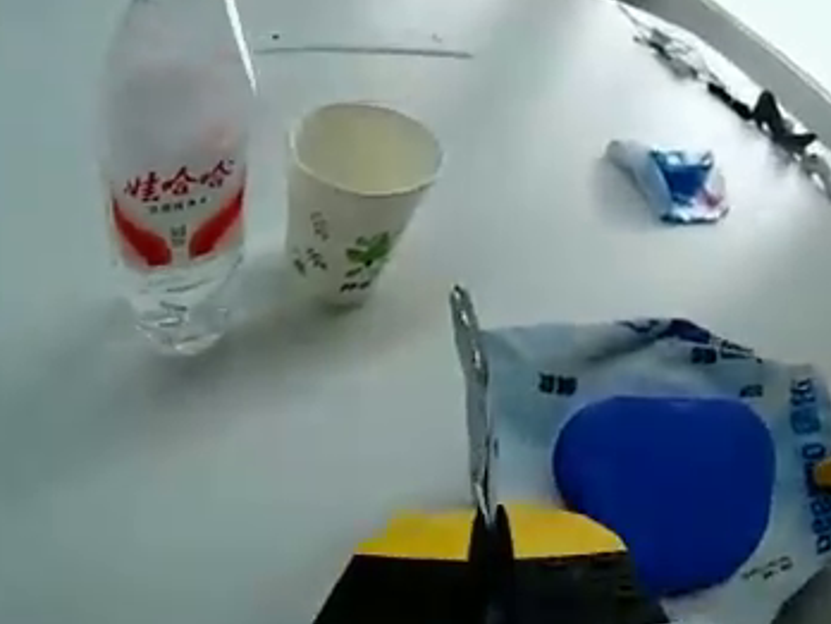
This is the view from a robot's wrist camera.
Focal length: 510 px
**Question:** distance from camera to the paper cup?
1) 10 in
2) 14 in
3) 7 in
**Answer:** 1)

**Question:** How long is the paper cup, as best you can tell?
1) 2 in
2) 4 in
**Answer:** 2)

